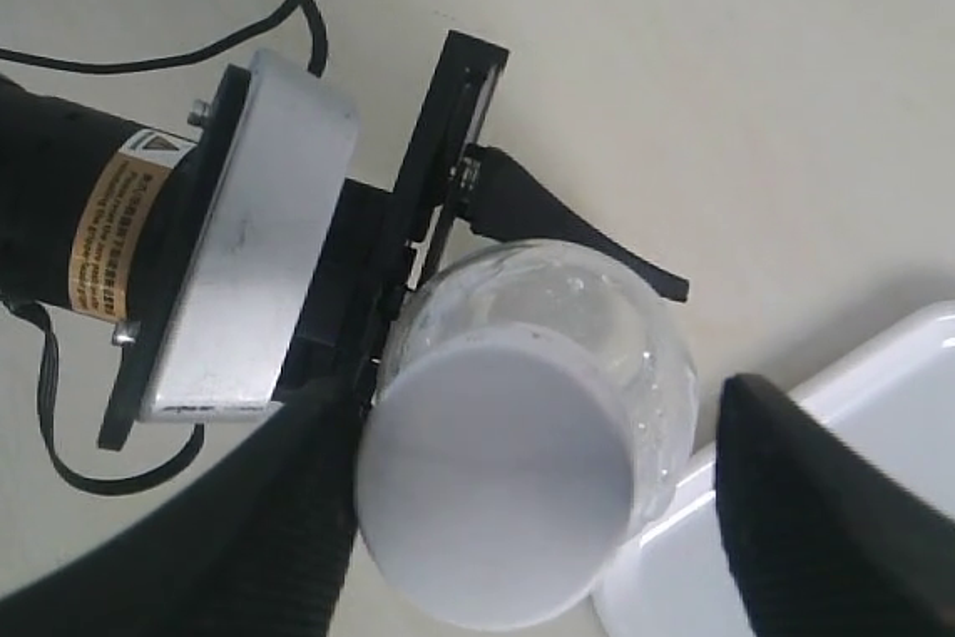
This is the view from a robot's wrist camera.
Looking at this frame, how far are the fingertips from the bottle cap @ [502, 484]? around 2.3 centimetres
